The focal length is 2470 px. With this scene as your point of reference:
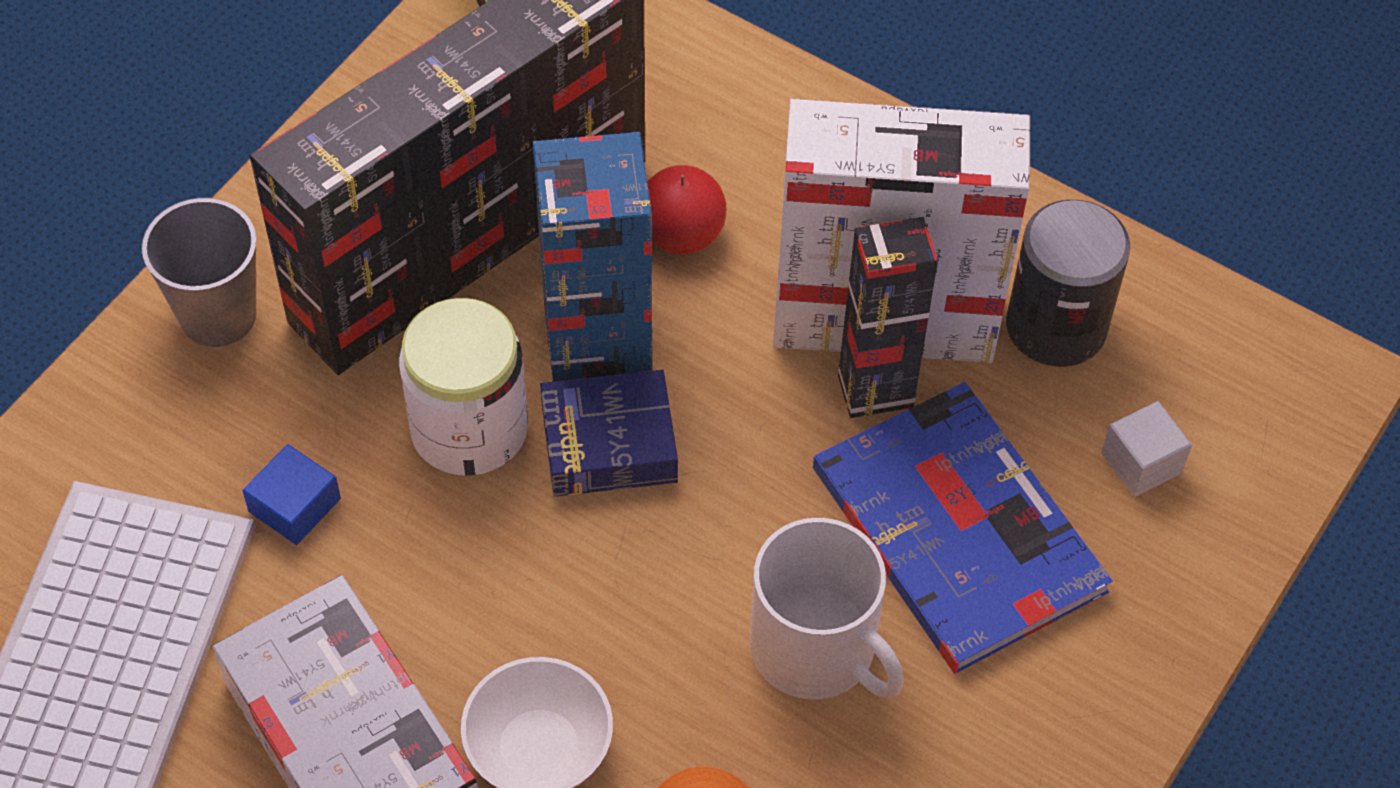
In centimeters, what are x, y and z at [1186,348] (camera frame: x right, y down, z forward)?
(35.3, -3.3, 178.9)

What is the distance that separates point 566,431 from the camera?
5.600 feet

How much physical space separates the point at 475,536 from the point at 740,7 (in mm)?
1387

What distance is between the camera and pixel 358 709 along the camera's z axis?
5.127ft

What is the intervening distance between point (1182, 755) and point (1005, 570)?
169 mm

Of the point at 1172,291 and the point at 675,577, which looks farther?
the point at 1172,291

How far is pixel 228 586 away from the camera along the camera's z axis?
1.66 m

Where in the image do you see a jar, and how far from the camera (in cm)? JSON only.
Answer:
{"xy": [464, 386], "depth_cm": 163.3}

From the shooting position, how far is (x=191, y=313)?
68.15 inches

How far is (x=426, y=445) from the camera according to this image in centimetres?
170.1

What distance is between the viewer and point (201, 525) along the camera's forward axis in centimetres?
168.0

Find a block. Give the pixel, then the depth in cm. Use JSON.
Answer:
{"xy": [292, 494], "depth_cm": 167.7}

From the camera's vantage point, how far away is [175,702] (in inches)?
63.48

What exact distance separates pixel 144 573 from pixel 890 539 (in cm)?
50.5

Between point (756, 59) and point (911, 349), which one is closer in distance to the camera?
point (911, 349)

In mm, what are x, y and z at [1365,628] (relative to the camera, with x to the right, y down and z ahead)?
(679, 239, 2518)

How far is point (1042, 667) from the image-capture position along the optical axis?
1651 millimetres

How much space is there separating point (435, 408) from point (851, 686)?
0.33m

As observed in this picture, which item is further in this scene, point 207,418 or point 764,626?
point 207,418
